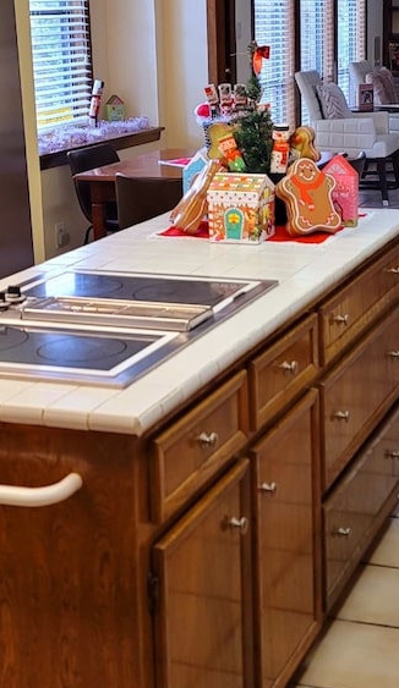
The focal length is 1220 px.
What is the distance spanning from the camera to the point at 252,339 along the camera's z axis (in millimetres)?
2183

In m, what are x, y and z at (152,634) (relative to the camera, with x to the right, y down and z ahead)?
(-0.07, 0.44, 1.90)

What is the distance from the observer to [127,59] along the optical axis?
7.23 metres

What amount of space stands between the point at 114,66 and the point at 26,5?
2.96m

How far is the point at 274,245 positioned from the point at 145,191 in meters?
1.96

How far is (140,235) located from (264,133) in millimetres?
417

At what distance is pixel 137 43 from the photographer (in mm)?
7185

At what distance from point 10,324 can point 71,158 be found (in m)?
3.67

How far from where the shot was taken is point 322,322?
8.55 feet

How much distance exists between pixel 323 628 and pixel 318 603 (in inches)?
7.2

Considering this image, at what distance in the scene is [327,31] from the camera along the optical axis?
10.9 meters

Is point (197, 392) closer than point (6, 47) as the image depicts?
Yes

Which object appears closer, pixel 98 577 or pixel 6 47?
pixel 98 577

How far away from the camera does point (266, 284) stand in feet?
8.32

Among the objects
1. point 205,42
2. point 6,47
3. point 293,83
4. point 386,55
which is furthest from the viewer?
point 386,55

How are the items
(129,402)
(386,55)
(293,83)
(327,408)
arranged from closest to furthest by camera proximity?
(129,402) < (327,408) < (293,83) < (386,55)

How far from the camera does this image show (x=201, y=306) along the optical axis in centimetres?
234

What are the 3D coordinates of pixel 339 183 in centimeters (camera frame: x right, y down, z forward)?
(36, -41, 309)

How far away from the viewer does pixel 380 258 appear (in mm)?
3095

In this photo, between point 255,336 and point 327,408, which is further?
point 327,408

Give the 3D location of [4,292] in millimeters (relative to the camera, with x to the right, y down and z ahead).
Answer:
(-384, -102, 2431)

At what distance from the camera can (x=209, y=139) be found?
321 cm

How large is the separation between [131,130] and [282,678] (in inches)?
193
